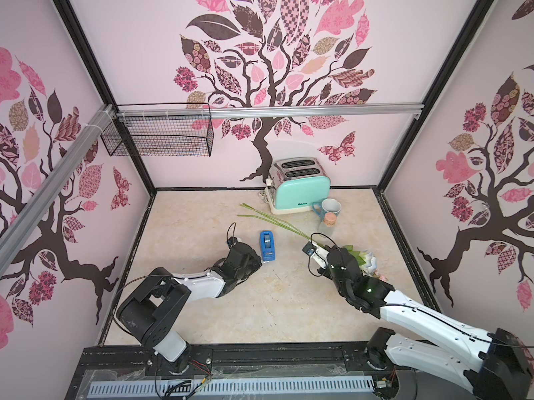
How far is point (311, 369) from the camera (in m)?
0.743
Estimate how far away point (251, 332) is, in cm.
81.1
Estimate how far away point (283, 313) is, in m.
0.849
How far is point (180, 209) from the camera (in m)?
1.161
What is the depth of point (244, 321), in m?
0.835
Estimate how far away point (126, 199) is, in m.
1.049
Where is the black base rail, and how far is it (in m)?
(342, 359), 0.754 m
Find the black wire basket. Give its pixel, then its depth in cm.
(150, 131), 96.3 cm
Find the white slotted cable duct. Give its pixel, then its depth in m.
(349, 383), 0.718 m
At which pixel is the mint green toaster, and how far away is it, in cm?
(293, 184), 100.4 cm
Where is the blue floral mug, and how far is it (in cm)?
(332, 205), 105.8 cm
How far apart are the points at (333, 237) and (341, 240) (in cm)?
3.7
